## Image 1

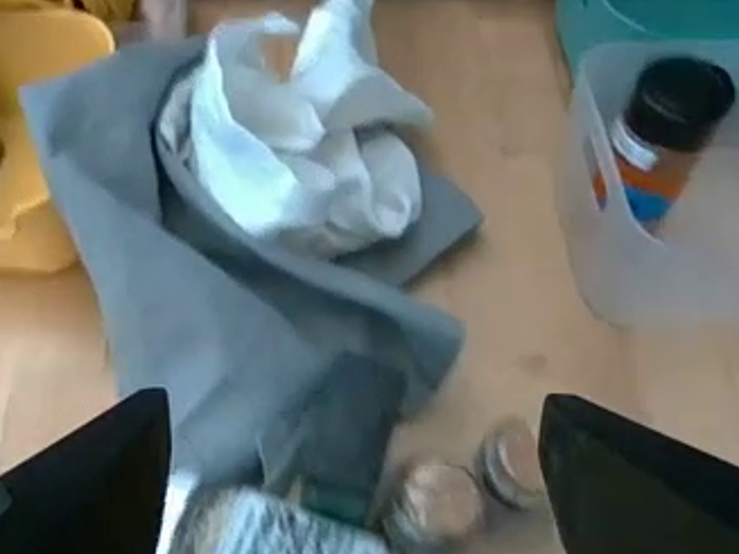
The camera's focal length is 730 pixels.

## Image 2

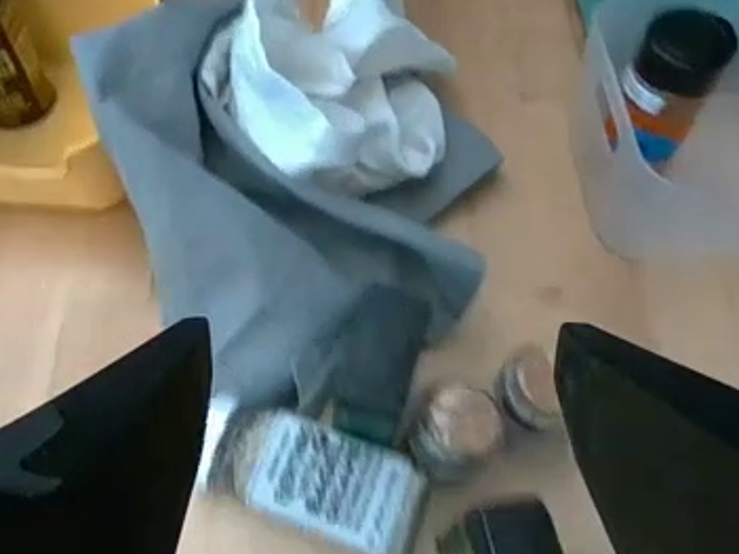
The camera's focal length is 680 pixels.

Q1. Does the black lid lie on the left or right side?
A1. Right

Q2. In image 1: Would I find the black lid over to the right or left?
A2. Right

